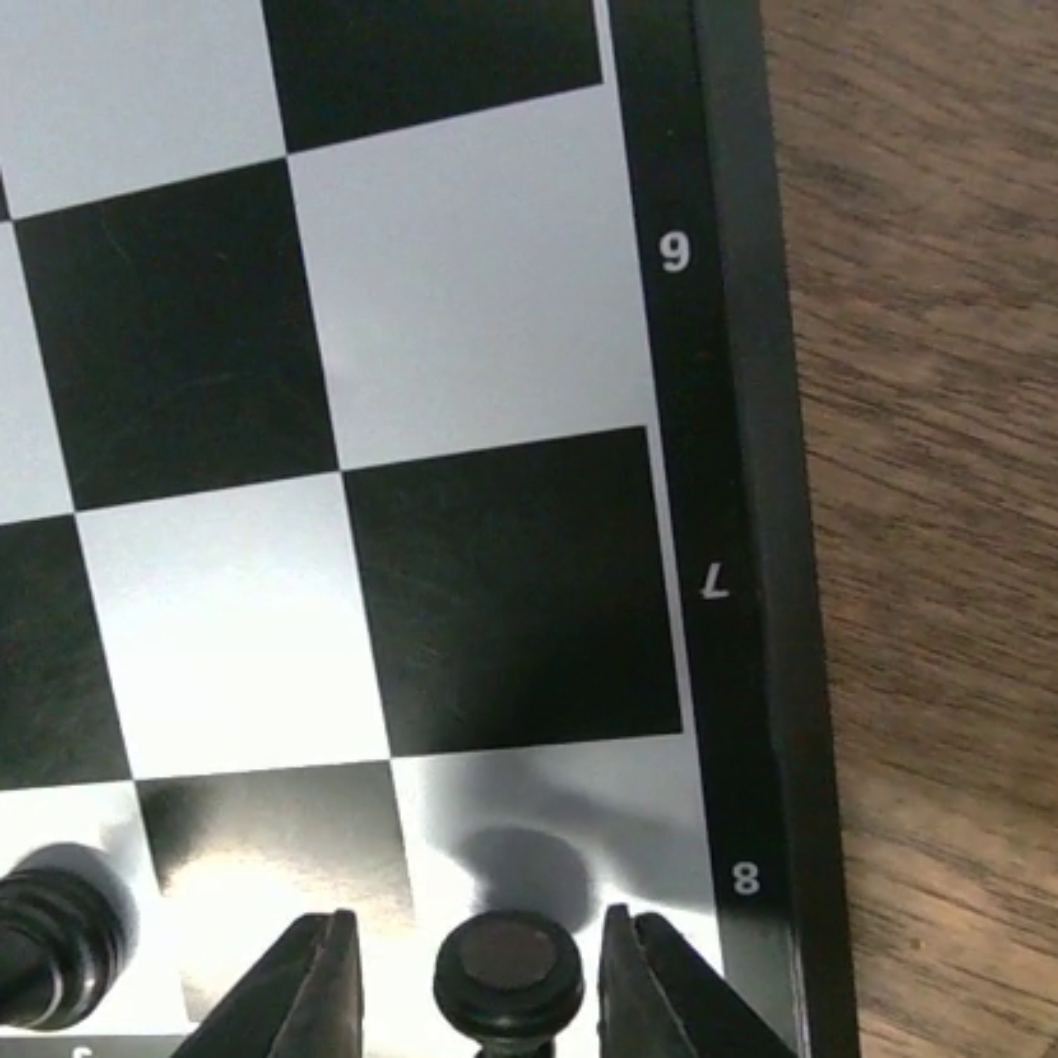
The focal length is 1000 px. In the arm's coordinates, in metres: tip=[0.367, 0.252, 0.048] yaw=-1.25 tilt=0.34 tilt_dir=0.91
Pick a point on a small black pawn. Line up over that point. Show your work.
Small black pawn: pixel (508, 980)
Spot straight below the gripper: (485, 952)
Gap right in the image ≈ 0.003 m
Gap up in the image ≈ -0.002 m
Image right, in the arm's axes = (cos(yaw), sin(yaw)) = (cos(-1.25), sin(-1.25)) = (0.315, -0.949)
Image up, in the arm's axes = (-sin(yaw), cos(yaw)) = (0.949, 0.315)
Move = gap right × image right + gap up × image up = 0.003 × (0.315, -0.949) + (-0.002) × (0.949, 0.315) = (-0.001, -0.003) m
Goal = tip + move = (0.367, 0.252) + (-0.001, -0.003) = (0.366, 0.249) m
Distance to move = √((-0.001)² + (-0.003)²) = 0.003 m
Lined up before moving (within 0.02 m)? 0.003 < 0.02, so yes
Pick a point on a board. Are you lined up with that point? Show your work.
Board: pixel (238, 421)
Spot straight below the gripper: (485, 952)
Gap right in the image ≈ -0.029 m
Gap up in the image ≈ 0.053 m
Image right, in the arm's axes = (cos(yaw), sin(yaw)) = (cos(-1.25), sin(-1.25)) = (0.315, -0.949)
Image up, in the arm's axes = (-sin(yaw), cos(yaw)) = (0.949, 0.315)
Move = gap right × image right + gap up × image up = -0.029 × (0.315, -0.949) + 0.053 × (0.949, 0.315) = (0.041, 0.044) m
Goal = tip + move = (0.367, 0.252) + (0.041, 0.044) = (0.408, 0.296) m
Distance to move = √(0.041² + 0.044²) = 0.060 m
Lined up (within 0.02 m)? 0.060 ≥ 0.02, so no
